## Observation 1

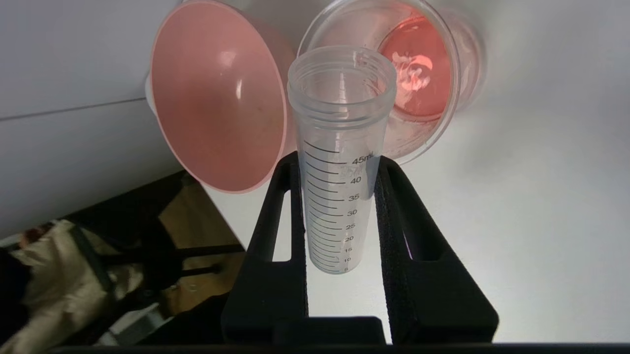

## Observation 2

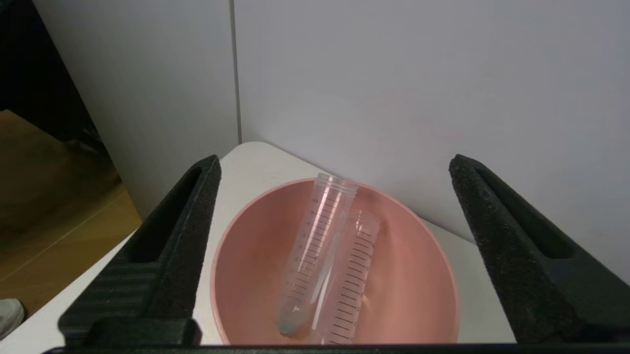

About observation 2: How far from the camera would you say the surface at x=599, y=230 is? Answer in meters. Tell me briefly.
0.243 m.

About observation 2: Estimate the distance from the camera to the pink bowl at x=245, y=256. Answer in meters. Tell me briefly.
Somewhere near 0.227 m.

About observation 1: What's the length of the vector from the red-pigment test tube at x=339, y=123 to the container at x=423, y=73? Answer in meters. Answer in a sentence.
I'd say 0.163 m.

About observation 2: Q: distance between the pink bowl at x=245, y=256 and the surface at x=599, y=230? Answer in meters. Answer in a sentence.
It's about 0.270 m.

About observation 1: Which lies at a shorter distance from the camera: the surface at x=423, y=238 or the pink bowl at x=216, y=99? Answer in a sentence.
That's the surface at x=423, y=238.

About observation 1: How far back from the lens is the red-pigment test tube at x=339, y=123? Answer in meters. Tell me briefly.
Approximately 0.097 m.

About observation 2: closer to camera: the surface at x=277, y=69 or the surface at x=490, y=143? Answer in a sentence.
The surface at x=490, y=143 is nearer the lens.

